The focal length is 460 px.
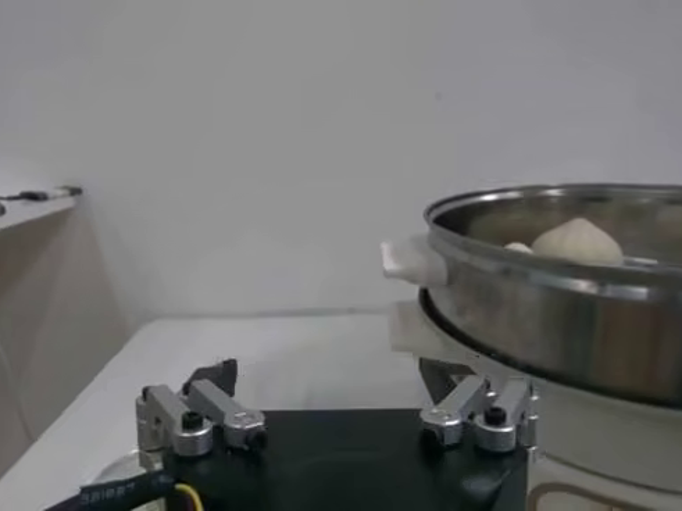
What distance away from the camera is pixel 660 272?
0.225 meters

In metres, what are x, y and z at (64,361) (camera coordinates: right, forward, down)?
(-0.485, 0.759, 0.186)

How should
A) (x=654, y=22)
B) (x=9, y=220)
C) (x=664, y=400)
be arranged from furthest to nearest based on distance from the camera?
1. (x=654, y=22)
2. (x=9, y=220)
3. (x=664, y=400)

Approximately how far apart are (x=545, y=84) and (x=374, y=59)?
0.768 feet

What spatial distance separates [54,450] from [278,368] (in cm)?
25.6

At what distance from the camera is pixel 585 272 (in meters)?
0.241

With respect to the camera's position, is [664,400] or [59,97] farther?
[59,97]

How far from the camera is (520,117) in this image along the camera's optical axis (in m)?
0.653

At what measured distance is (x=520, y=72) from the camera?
63.7cm

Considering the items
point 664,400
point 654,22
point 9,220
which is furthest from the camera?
point 654,22

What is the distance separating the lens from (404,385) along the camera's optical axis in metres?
0.533

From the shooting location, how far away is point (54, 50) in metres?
0.627

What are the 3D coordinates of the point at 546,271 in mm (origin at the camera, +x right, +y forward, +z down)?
(110, 254, 9)

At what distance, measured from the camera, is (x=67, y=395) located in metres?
0.776

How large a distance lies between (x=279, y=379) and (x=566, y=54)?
22.27 inches

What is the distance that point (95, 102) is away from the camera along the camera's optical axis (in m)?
0.646

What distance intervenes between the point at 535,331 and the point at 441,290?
0.085 meters

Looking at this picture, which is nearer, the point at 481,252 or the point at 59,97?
the point at 481,252

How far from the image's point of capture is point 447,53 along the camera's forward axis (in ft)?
2.067

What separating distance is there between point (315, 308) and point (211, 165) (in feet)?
0.900

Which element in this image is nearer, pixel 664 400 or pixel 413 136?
pixel 664 400

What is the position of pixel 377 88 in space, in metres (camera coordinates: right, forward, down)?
(0.049, 0.642, -0.233)

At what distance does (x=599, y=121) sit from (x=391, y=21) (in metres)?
0.317
